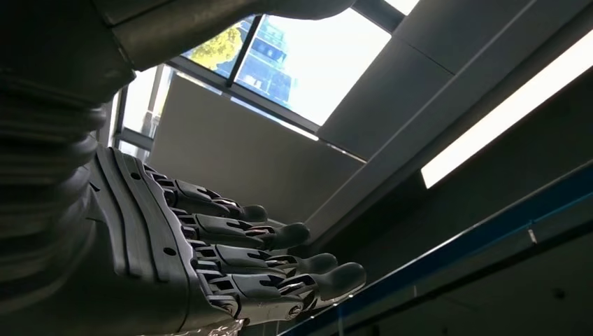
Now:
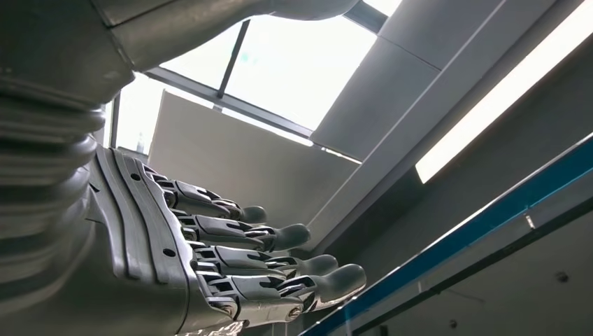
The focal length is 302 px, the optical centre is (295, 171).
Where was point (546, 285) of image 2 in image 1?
[542, 299]
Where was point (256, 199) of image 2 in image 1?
[258, 191]
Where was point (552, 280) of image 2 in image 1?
[549, 295]
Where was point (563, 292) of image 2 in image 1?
[559, 308]
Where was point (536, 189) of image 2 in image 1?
[542, 204]
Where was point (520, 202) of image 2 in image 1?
[524, 216]
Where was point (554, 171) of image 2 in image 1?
[562, 187]
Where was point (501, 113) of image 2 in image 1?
[512, 124]
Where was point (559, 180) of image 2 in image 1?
[567, 197]
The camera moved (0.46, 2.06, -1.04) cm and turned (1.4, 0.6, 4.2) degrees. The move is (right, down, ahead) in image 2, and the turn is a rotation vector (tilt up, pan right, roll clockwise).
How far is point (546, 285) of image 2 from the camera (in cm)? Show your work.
Match in image 1: (542, 299)
Lens distortion: small
Without the rotation = (542, 299) rotated by (-1.4, -0.6, -4.2) degrees = (548, 288)
Parallax in y = 288 − 285 = 3 px, too small to triangulate
Depth by eye ≈ 220.7 cm
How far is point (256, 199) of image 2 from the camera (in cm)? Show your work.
Match in image 1: (258, 191)
Lens distortion: small
Without the rotation = (258, 191) rotated by (-1.4, -0.6, -4.2) degrees = (257, 201)
Parallax in y = 201 − 199 = 2 px, too small to triangulate
Depth by eye ≈ 419.7 cm
